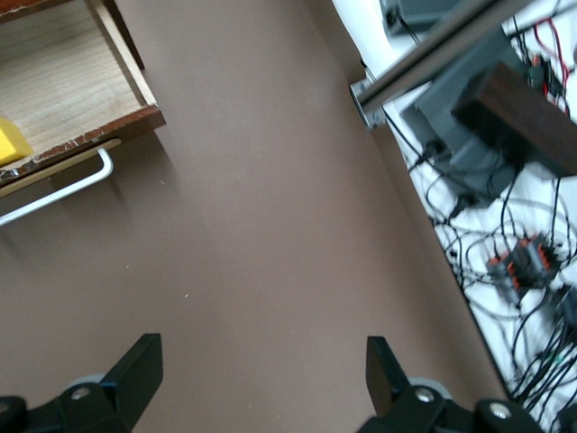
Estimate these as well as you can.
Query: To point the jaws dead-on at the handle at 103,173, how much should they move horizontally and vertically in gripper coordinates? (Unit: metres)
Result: Move the gripper 0.218 metres to the left and 0.083 metres up.
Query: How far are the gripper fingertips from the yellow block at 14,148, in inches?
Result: Around 14.7 inches to the yellow block at 14,148.
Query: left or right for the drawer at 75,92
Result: The answer is left.
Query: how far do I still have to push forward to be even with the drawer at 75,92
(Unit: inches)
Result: About 11.3 inches.
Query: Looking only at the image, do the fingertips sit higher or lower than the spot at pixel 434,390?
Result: The fingertips are higher in the image.
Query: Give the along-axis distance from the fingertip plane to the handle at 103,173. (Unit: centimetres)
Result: 27.7 centimetres in the pointing direction.
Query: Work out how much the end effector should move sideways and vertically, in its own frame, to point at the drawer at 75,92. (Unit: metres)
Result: The in-plane displacement from the gripper axis to the drawer at 75,92 amounts to 0.251 metres to the left and 0.182 metres up.
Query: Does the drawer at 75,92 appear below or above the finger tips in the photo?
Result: The drawer at 75,92 appears above the finger tips in the photo.
